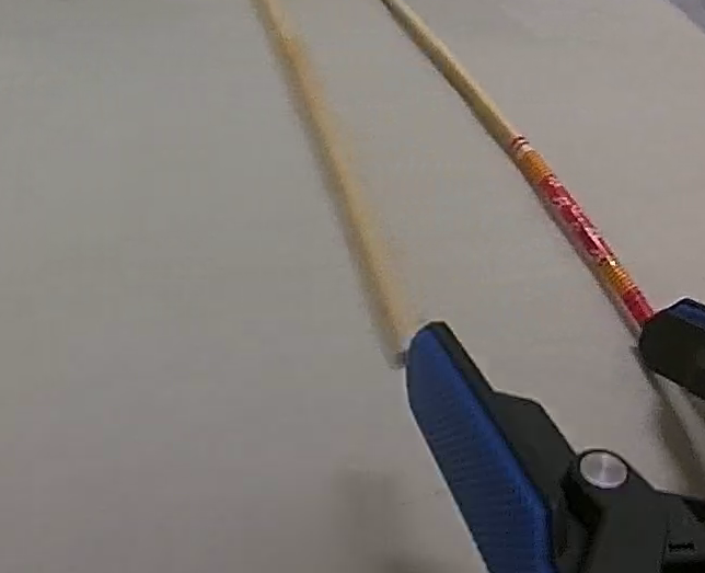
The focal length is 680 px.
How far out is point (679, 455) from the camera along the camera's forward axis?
0.172 metres

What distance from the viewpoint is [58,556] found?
0.118 meters

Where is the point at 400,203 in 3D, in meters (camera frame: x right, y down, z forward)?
(0.014, -0.024, 0.198)

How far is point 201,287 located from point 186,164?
0.042m

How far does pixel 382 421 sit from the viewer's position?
156 millimetres

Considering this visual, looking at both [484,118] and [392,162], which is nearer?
[392,162]

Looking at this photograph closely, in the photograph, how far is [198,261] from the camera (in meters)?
0.168

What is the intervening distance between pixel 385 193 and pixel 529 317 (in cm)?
5.6

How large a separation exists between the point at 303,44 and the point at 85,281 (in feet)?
0.413

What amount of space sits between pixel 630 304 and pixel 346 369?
9.2cm

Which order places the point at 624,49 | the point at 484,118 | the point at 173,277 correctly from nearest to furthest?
the point at 173,277
the point at 484,118
the point at 624,49

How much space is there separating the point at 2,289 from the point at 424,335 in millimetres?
100

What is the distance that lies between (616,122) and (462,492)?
20.2cm

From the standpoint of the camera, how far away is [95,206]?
0.168 metres

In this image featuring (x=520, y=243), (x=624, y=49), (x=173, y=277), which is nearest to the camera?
(x=173, y=277)

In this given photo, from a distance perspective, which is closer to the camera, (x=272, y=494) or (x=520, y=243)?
(x=272, y=494)

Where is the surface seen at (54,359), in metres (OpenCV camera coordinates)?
(-0.066, 0.018, 0.141)

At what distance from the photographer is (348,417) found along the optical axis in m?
0.155

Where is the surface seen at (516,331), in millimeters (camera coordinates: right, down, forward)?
(45, 13, 182)

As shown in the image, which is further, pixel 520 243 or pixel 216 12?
pixel 216 12

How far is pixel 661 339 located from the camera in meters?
0.177

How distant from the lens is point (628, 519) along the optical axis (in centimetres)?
7.8

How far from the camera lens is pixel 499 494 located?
0.089 m
